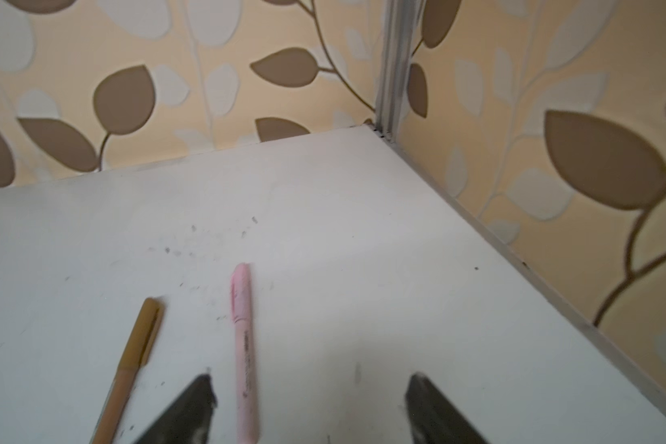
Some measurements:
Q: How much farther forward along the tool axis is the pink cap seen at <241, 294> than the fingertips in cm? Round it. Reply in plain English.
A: The forward distance from the fingertips along the gripper's pointing direction to the pink cap seen at <241, 294> is 13 cm.
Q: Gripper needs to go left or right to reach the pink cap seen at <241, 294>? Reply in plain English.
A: With the gripper as reference, the pink cap seen at <241, 294> sits to the left.
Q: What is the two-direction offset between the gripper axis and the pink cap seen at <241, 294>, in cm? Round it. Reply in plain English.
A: To center the pink cap seen at <241, 294> on the tool axis, the gripper moves 6 cm to the left and 7 cm down.
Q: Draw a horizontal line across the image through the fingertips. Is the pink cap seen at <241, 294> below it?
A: No.
